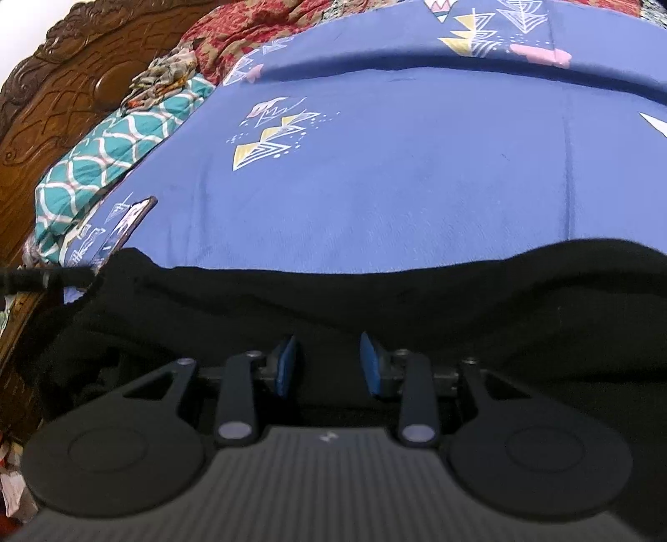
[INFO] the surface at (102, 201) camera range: 537 millimetres.
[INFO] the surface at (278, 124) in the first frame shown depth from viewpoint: 382 millimetres.
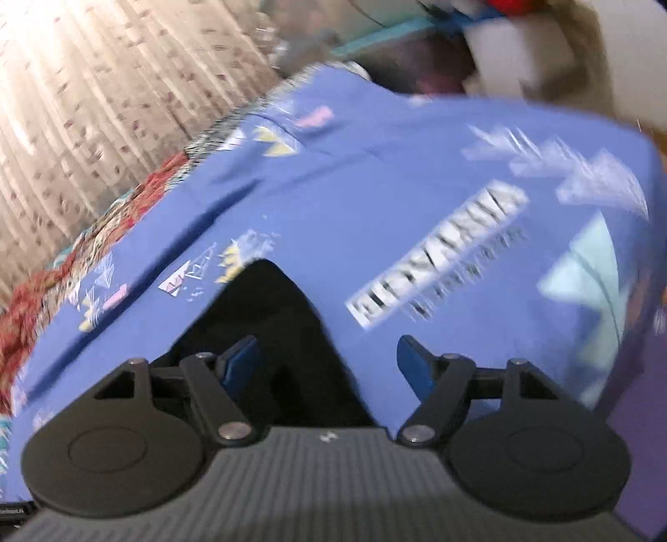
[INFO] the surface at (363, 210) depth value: 288 millimetres.
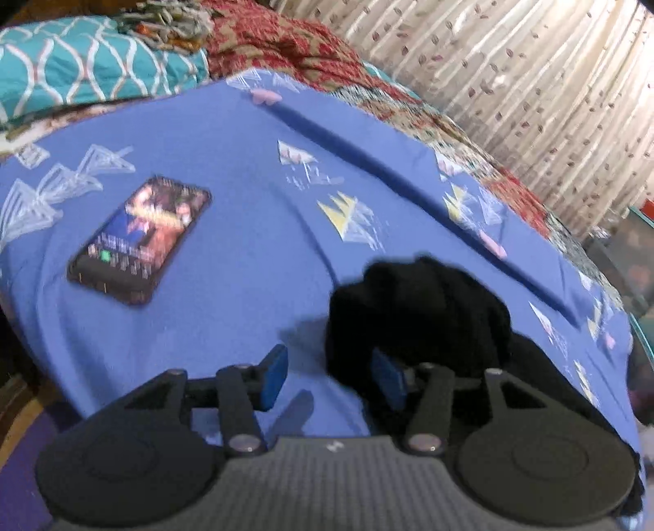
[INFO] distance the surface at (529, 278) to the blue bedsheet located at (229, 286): 656 millimetres.
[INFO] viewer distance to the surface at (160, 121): 366 millimetres.
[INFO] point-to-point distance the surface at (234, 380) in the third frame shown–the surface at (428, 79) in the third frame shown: 1430 millimetres.
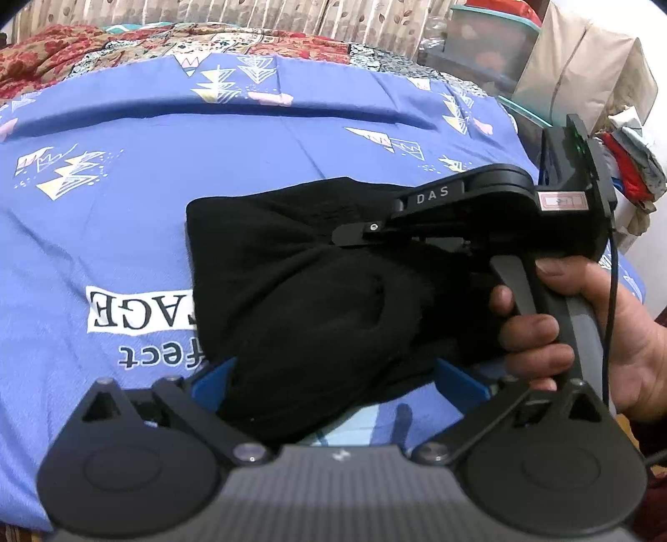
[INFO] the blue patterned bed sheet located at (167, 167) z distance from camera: 305 millimetres.
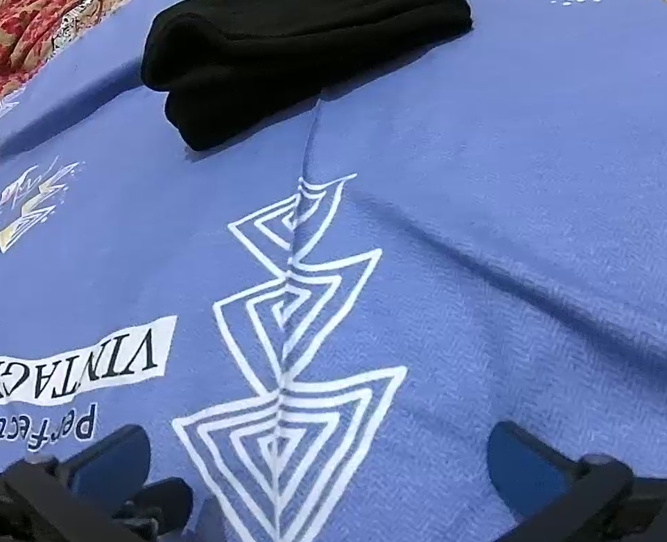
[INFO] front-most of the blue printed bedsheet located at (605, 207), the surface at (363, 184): The blue printed bedsheet located at (605, 207).
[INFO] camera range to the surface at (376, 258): 207 millimetres.
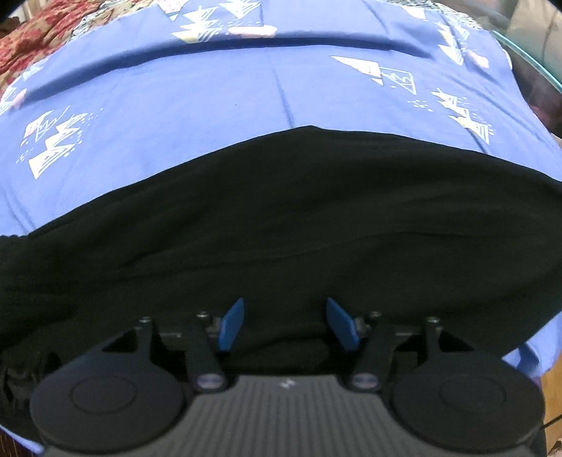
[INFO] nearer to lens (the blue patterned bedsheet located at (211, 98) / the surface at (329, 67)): The blue patterned bedsheet located at (211, 98).
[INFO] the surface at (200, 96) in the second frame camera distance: 1126 millimetres.
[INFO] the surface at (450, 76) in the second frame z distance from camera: 490 millimetres.
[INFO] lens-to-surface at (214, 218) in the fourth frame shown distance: 212 millimetres.
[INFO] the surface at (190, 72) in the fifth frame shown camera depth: 325 millimetres.
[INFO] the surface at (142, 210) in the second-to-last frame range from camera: 345 millimetres.
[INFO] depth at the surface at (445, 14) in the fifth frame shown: 307 millimetres.
